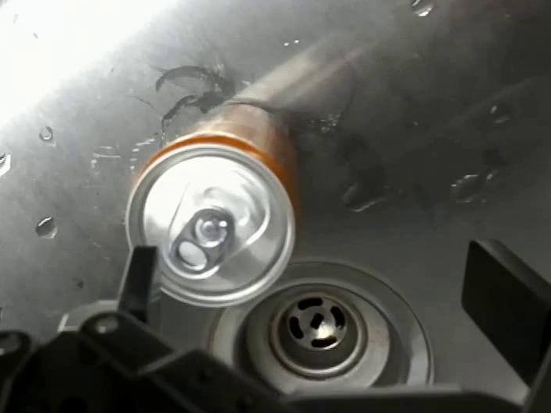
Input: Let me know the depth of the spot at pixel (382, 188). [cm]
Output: I'd estimate 28 cm.
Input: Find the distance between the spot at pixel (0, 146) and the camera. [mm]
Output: Roughly 279 mm.
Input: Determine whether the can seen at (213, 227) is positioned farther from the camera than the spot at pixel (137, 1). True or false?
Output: False.
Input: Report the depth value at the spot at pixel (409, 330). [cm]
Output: 30 cm or so.
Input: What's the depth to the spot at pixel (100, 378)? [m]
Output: I'd estimate 0.11 m.
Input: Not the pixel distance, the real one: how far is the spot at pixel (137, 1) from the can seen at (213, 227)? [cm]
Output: About 14 cm apart.
